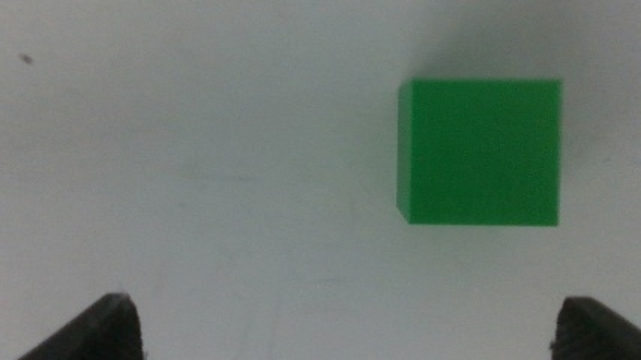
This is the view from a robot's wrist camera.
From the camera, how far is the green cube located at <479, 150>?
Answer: 225 millimetres.
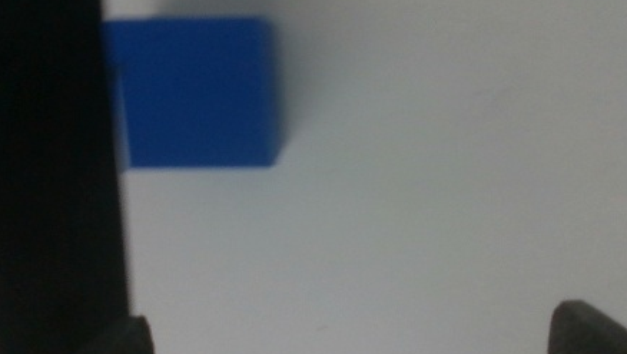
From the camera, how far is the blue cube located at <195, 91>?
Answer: 208 millimetres.
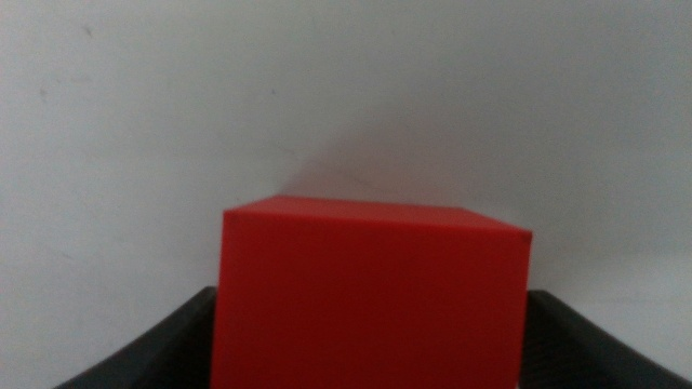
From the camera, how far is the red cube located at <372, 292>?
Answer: 94 millimetres.
